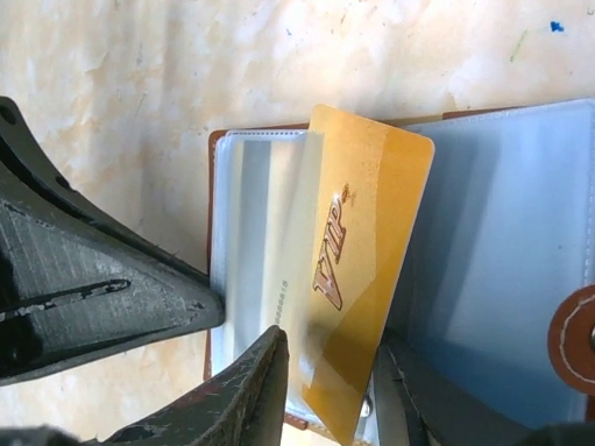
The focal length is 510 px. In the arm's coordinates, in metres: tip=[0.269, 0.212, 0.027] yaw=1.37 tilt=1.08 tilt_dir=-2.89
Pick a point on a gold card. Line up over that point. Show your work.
Gold card: pixel (377, 155)
Where the gripper would land: (332, 335)
Gap right in the image ≈ 0.025 m
Gap up in the image ≈ 0.047 m
Image right, in the arm's axes = (cos(yaw), sin(yaw)) = (cos(1.37), sin(1.37)) = (0.199, 0.980)
Image up, in the arm's axes = (-sin(yaw), cos(yaw)) = (-0.980, 0.199)
Move = gap right × image right + gap up × image up = 0.025 × (0.199, 0.980) + 0.047 × (-0.980, 0.199) = (-0.041, 0.034) m
Target = tip + move = (0.269, 0.212) + (-0.041, 0.034) = (0.228, 0.246) m
Length of the move = √((-0.041)² + 0.034²) = 0.053 m
Lined up already (within 0.02 m)? 0.053 ≥ 0.02, so no
